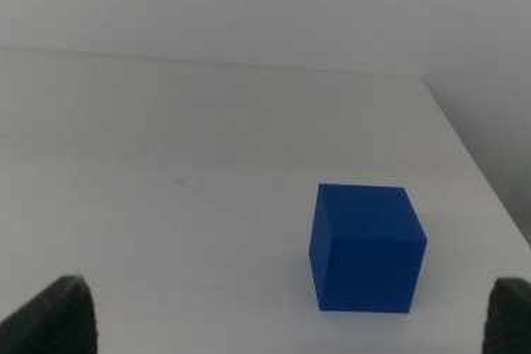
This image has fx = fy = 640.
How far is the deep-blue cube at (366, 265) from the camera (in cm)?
34.8
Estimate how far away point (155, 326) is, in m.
0.32
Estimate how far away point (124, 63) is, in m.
0.63
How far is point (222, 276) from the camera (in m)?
0.36
